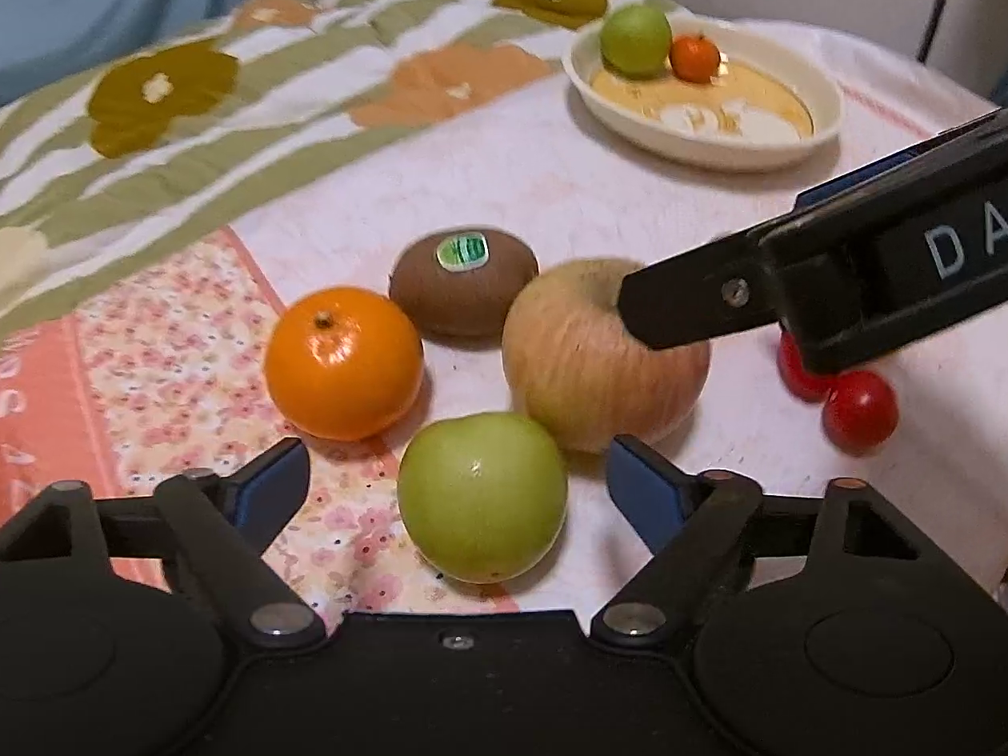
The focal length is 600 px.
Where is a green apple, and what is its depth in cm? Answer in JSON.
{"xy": [483, 496], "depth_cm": 16.6}
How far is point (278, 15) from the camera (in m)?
1.007
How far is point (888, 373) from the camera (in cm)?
22.6
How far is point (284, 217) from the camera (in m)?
0.333
